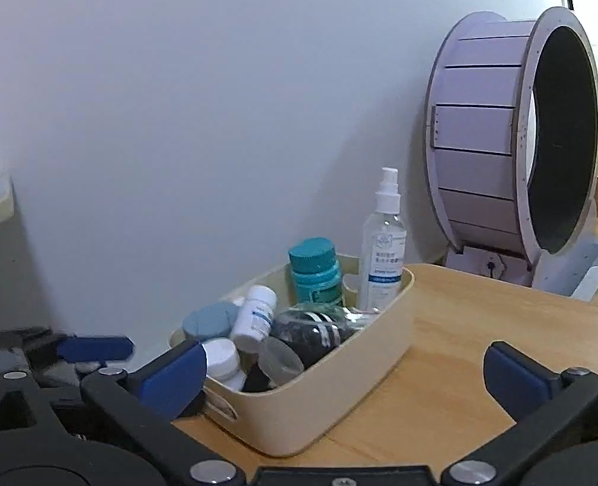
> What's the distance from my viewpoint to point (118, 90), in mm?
743 mm
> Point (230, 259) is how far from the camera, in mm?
974 mm
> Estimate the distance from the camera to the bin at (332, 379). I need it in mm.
295 mm
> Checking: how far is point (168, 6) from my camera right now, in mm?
754 mm
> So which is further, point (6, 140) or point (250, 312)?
point (6, 140)
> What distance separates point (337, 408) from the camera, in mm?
307 mm
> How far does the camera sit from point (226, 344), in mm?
314 mm
